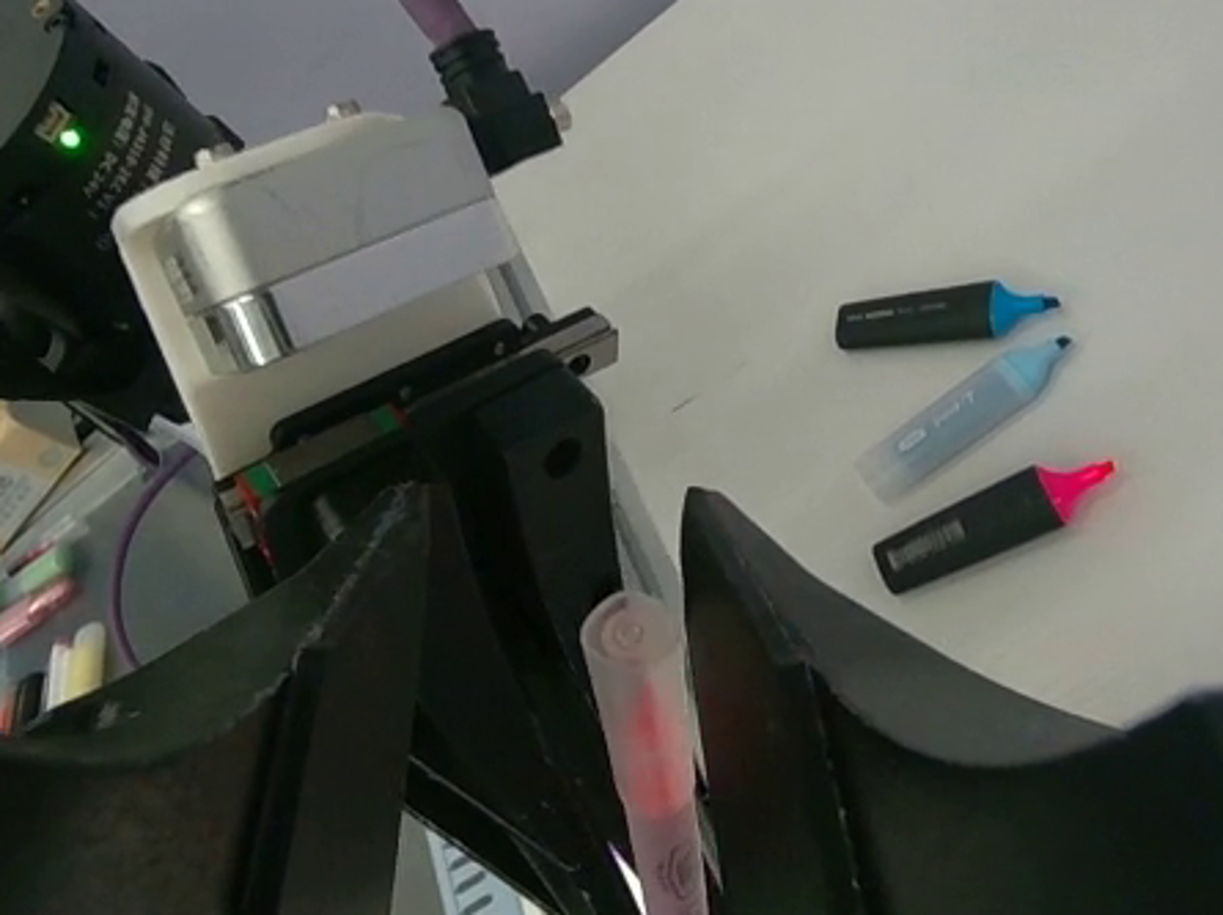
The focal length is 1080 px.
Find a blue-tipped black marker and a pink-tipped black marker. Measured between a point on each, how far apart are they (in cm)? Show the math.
Blue-tipped black marker: at (985, 309), depth ≈ 46.8 cm
Pink-tipped black marker: at (1029, 506), depth ≈ 41.9 cm
Gap across the image ≈ 8.0 cm
Depth gap = 46.8 - 41.9 = 4.9 cm
Straight-line distance = √(gap across the image² + depth gap²) = √(8.0² + 4.9²) = 9.4 cm
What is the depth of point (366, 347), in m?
0.188
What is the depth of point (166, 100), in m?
0.220
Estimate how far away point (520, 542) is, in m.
0.192
